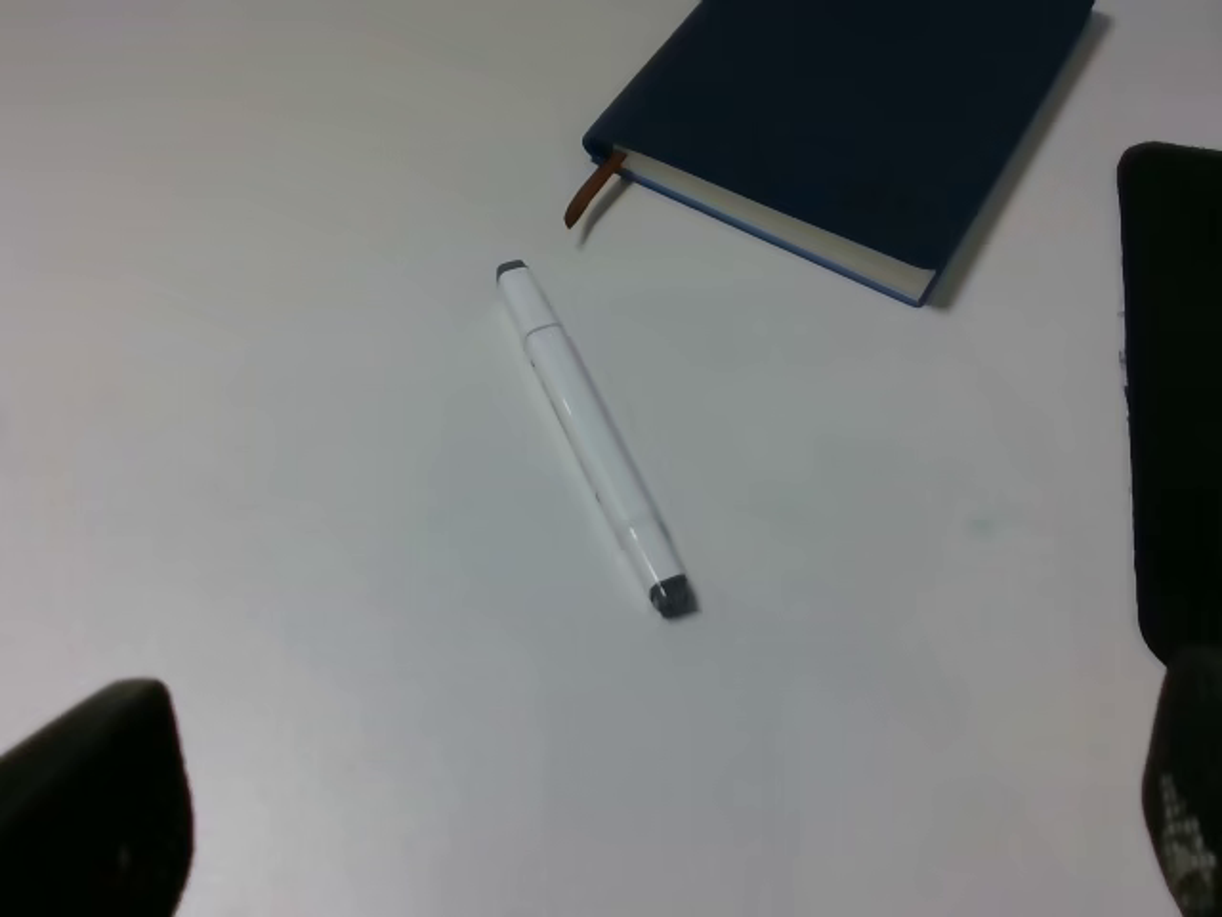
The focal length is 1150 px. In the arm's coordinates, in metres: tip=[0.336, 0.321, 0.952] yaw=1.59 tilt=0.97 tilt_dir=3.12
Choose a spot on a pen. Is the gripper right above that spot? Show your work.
Pen: pixel (589, 436)
Where the gripper would land: below the picture
Error right in the picture ≈ 0.001 m
Error up in the picture ≈ 0.192 m
Picture right, in the arm's axes = (cos(yaw), sin(yaw)) = (cos(1.59), sin(1.59)) = (-0.019, 1.000)
Picture up, in the arm's axes = (-sin(yaw), cos(yaw)) = (-1.000, -0.019)
Move = error right × picture right + error up × picture up = 0.001 × (-0.019, 1.000) + 0.192 × (-1.000, -0.019) = (-0.192, -0.003) m
Goal = tip + move = (0.336, 0.321) + (-0.192, -0.003) = (0.144, 0.318) m
Distance to move = √((-0.192)² + (-0.003)²) = 0.192 m
Lined up (within 0.02 m)? 0.192 ≥ 0.02, so no
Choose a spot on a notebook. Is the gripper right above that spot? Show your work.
Notebook: pixel (850, 115)
Where the gripper would land: below the picture
Error right in the picture ≈ 0.108 m
Error up in the picture ≈ 0.342 m
Picture right, in the arm's axes = (cos(yaw), sin(yaw)) = (cos(1.59), sin(1.59)) = (-0.019, 1.000)
Picture up, in the arm's axes = (-sin(yaw), cos(yaw)) = (-1.000, -0.019)
Move = error right × picture right + error up × picture up = 0.108 × (-0.019, 1.000) + 0.342 × (-1.000, -0.019) = (-0.344, 0.102) m
Goal = tip + move = (0.336, 0.321) + (-0.344, 0.102) = (-0.008, 0.423) m
Distance to move = √((-0.344)² + 0.102²) = 0.359 m
Lined up (within 0.02 m)? 0.359 ≥ 0.02, so no
